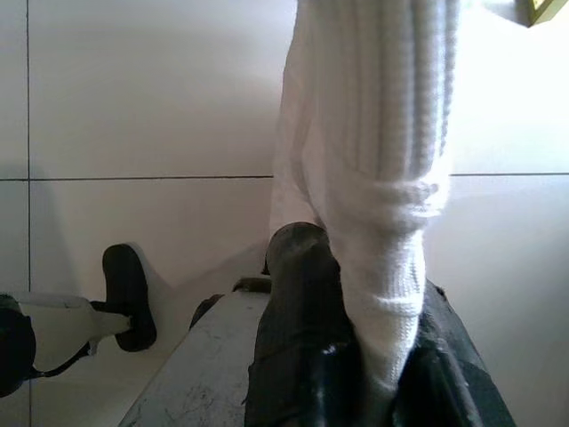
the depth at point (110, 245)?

24.4 inches

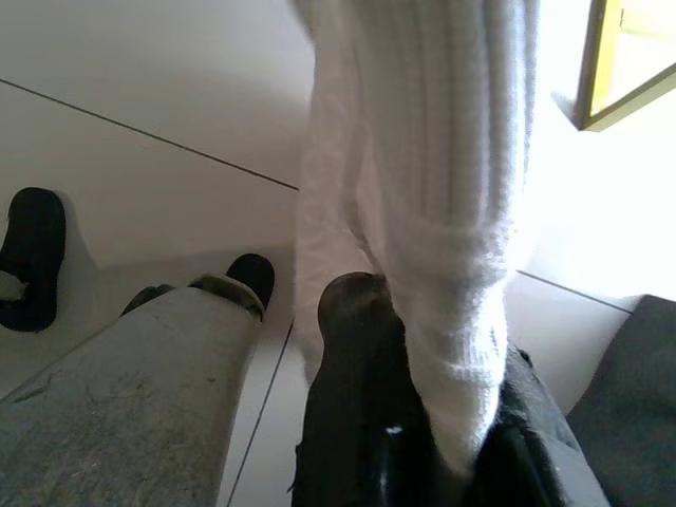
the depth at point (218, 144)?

22.2 inches

